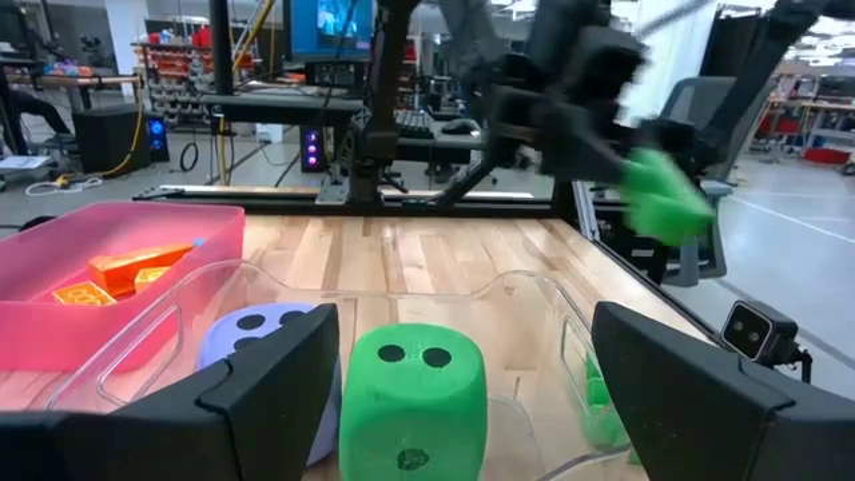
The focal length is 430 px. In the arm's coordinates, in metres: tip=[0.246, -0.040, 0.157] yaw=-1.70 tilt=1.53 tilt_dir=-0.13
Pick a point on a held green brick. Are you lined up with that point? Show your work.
Held green brick: at (664, 194)
Where the gripper would land if lowered vertically: below the picture
Gap right in the picture ≈ 0.140 m
Gap up in the picture ≈ 0.178 m
Picture right, in the arm's axes = (cos(yaw), sin(yaw)) = (cos(-1.70), sin(-1.70)) = (-0.129, -0.992)
Picture up, in the arm's axes = (-sin(yaw), cos(yaw)) = (0.992, -0.129)
Move = gap right × picture right + gap up × picture up = 0.140 × (-0.129, -0.992) + 0.178 × (0.992, -0.129) = (0.159, -0.162) m
New position = tip + move = (0.246, -0.040) + (0.159, -0.162) = (0.405, -0.202) m
Length of the move = √(0.159² + (-0.162)²) = 0.227 m
Lined up (within 0.02 m)? 0.227 ≥ 0.02, so no
